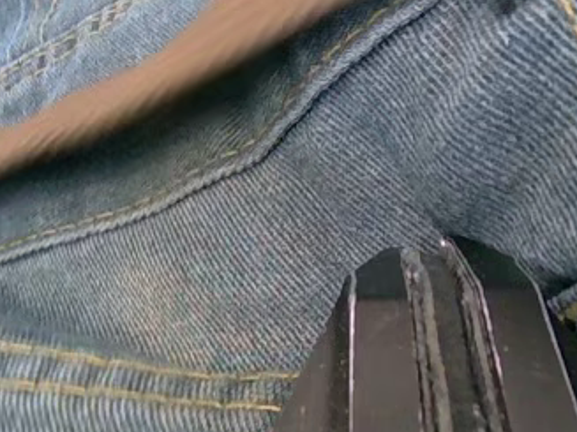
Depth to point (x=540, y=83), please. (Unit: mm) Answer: Depth: 76 millimetres.
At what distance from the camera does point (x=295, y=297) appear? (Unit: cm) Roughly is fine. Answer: Depth: 11 centimetres.
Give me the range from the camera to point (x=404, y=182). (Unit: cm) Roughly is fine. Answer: 10 centimetres, roughly.
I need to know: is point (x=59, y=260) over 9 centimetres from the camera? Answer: Yep
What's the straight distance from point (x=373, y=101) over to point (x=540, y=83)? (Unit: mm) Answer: About 28 millimetres, straight-line.
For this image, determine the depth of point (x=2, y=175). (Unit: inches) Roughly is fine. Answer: Approximately 5 inches.
